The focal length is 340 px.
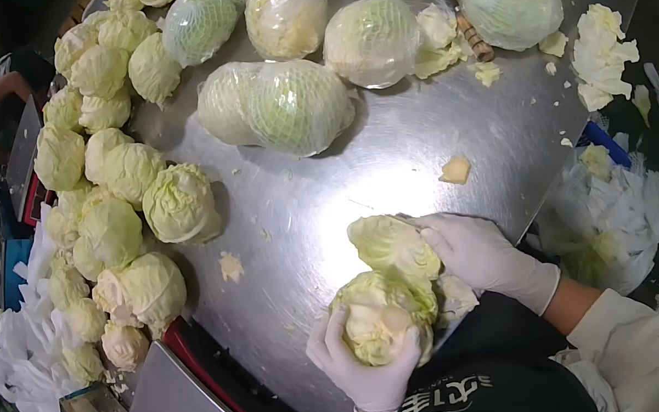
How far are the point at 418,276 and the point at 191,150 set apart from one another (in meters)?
0.413

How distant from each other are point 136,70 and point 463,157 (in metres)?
0.529

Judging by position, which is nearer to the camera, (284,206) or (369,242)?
(369,242)

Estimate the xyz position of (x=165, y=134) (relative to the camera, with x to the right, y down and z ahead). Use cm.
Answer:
(-30.3, -12.6, 55.5)

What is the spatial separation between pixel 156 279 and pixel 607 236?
3.421 ft

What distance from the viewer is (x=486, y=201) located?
40.0 centimetres

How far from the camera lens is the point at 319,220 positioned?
462mm

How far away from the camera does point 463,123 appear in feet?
1.351

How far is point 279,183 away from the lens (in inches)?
19.06

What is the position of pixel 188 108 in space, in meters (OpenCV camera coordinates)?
(-0.254, -0.166, 0.543)

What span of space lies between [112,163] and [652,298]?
5.718ft

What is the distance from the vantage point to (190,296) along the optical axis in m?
0.526

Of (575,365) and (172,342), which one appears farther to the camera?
(172,342)

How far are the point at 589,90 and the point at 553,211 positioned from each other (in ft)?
1.883

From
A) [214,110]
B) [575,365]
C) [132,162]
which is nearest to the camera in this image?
[575,365]

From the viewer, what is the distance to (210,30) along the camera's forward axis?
0.441 metres

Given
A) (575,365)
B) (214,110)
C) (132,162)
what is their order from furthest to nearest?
(132,162) → (214,110) → (575,365)

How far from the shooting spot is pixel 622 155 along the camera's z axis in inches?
28.68

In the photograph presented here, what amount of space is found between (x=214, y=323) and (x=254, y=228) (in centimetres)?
17.8

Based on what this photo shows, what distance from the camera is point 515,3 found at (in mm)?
293

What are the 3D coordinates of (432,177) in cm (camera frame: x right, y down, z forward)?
(13.4, -3.7, 42.4)

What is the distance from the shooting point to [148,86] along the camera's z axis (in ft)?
1.575
